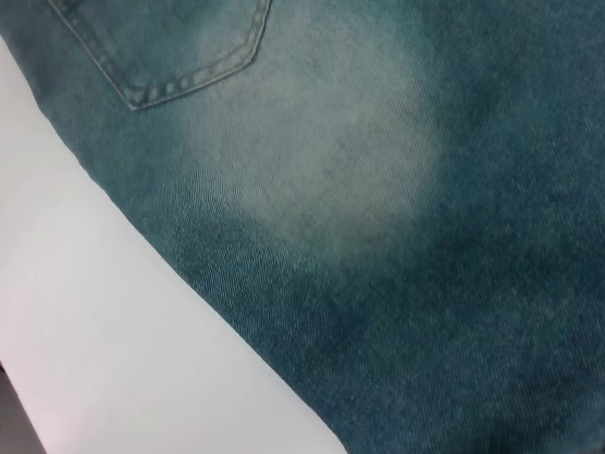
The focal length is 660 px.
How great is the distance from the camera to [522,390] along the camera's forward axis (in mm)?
214

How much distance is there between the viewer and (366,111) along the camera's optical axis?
0.271 m

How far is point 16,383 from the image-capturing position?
1.079 feet

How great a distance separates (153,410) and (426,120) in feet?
0.543

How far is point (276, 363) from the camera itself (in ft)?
0.852

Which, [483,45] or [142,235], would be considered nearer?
[483,45]

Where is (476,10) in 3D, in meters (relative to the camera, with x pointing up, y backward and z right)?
(0.084, -0.256, 0.067)

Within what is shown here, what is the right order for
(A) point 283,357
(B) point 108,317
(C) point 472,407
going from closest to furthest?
(C) point 472,407
(A) point 283,357
(B) point 108,317

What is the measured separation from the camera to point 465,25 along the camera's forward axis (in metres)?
0.256

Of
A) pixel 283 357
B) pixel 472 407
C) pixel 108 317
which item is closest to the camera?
pixel 472 407

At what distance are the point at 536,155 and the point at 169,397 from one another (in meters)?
0.176

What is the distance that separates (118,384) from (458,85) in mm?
194

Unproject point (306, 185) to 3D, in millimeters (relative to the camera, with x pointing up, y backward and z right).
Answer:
(17, -275, 2)

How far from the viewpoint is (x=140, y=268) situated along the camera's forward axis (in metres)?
0.309

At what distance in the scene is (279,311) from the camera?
26.5 centimetres

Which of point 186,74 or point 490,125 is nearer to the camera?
point 490,125

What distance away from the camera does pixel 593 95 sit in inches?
8.93

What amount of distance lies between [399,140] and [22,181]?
224mm

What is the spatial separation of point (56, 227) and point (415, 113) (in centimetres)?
19.8

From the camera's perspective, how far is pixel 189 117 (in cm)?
32.2

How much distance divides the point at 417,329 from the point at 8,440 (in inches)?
27.90

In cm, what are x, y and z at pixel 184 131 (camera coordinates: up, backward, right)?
(4.6, -32.0, -5.7)

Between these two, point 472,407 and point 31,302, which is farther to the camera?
point 31,302
